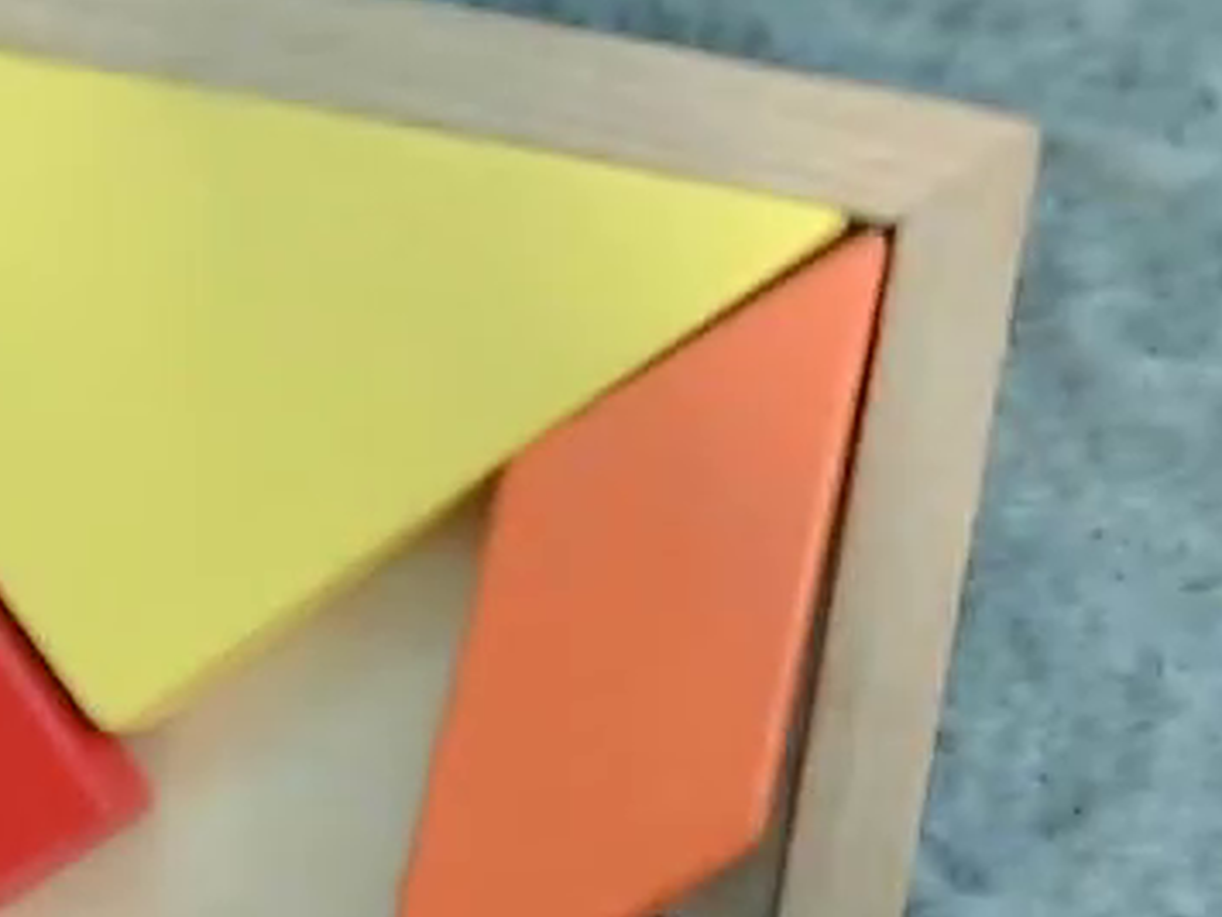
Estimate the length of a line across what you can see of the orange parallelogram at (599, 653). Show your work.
Actual size ≈ 2.5 cm
Edge pixels: (470, 625), (795, 697)
Size in the image = sqrt((795 - 470)^2 + (697 - 625)^2) = 333 px
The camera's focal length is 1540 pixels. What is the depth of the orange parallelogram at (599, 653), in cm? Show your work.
Distance = focal length * actual size / size in the image = 1540 * 2.5 / 333 = 11.6 cm
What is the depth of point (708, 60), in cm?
11.9
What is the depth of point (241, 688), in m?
0.123
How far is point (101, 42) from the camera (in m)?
0.116
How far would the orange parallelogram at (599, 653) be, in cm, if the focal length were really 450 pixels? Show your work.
Distance = focal length * actual size / size in the image = 450 * 2.5 / 333 = 3.4 cm
